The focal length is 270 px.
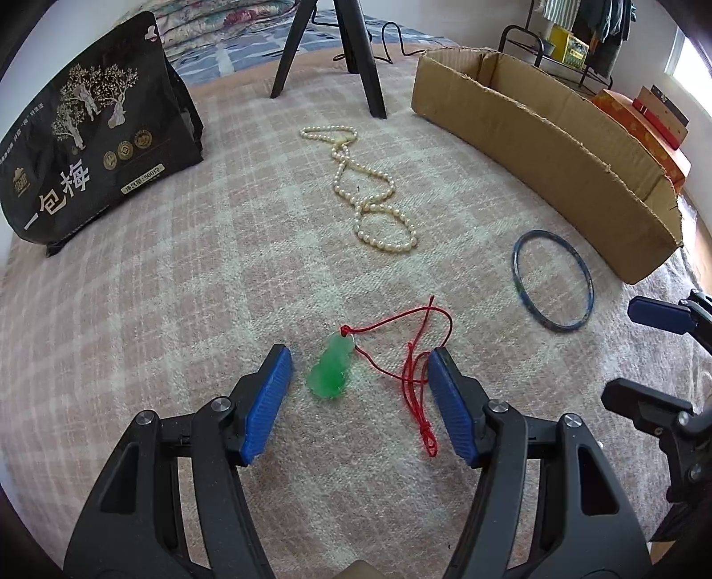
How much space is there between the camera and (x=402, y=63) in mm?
299

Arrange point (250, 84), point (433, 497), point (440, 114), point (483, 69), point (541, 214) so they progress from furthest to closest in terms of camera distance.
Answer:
point (250, 84) > point (483, 69) > point (440, 114) > point (541, 214) > point (433, 497)

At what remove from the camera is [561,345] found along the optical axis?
0.121m

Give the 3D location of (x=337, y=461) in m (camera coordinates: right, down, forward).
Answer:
(-0.008, 0.077, 0.098)

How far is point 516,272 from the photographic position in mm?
139

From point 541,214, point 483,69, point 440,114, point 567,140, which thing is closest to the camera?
point 567,140

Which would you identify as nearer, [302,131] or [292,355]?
[292,355]

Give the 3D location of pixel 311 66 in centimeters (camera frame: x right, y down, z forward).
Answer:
(-6.3, -29.9, 29.3)

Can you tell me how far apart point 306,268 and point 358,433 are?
85 millimetres

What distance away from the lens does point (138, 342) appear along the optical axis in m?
0.119

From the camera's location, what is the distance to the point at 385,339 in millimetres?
125

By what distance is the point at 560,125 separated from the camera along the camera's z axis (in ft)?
0.719

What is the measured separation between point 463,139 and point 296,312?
0.634 ft

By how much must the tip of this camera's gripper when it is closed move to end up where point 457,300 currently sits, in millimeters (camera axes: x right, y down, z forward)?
(52, -25, 3)

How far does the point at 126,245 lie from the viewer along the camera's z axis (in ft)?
0.495

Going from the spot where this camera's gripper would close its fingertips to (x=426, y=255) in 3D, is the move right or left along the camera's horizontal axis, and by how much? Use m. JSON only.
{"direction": "right", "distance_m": 0.038}

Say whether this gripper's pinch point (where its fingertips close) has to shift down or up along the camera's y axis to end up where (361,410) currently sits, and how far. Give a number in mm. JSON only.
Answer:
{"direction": "down", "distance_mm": 21}

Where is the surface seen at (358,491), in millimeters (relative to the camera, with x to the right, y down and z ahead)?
(1, 90, 92)

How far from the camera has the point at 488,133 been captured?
172 mm

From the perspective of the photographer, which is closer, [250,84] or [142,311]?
[142,311]

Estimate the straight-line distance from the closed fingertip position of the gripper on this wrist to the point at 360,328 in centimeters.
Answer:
1.3

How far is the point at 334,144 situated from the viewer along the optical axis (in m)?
0.189

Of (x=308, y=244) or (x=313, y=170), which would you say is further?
(x=313, y=170)

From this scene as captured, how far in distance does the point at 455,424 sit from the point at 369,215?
0.122 metres

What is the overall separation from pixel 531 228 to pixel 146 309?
0.827 feet

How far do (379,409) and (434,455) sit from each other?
3.3 centimetres

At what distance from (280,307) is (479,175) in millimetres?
165
